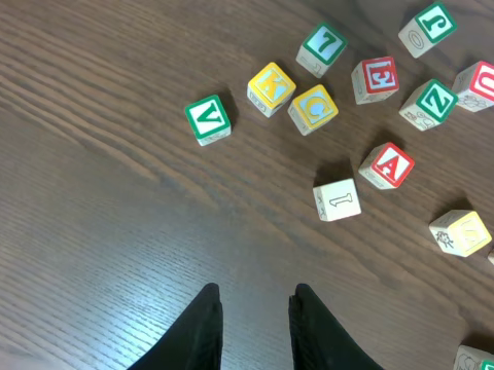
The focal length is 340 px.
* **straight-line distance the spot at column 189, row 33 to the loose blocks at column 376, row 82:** 17.4 centimetres
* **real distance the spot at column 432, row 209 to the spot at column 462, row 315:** 10.3 centimetres
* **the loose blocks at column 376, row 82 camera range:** 28.3 centimetres
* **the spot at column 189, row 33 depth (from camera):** 31.1 centimetres
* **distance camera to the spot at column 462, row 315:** 30.4 centimetres
